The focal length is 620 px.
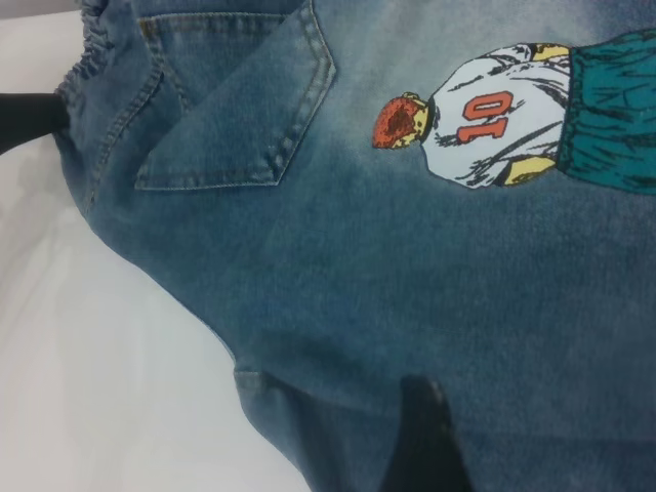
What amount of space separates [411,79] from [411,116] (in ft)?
0.037

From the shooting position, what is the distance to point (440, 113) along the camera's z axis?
0.552 ft

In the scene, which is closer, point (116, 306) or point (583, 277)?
point (583, 277)

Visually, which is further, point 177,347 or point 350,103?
point 177,347

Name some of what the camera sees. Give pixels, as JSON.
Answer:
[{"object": "denim", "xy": [308, 265]}]

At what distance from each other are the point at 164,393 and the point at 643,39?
10.40 inches

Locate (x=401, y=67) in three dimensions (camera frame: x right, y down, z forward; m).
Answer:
(0.022, -0.052, 0.176)

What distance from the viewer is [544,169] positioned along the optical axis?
14.9 centimetres

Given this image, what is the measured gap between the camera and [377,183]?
17.3 centimetres

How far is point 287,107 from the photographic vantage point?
187 millimetres

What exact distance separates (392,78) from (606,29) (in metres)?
0.055

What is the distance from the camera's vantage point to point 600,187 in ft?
0.467

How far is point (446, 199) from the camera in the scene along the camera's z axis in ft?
0.532

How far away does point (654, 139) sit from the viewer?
138 mm

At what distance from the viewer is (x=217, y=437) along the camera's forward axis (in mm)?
292

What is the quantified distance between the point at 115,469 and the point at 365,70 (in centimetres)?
25.6

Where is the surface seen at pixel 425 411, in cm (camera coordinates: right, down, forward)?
(1.8, 2.8, 10.7)

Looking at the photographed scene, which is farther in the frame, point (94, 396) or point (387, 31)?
point (94, 396)
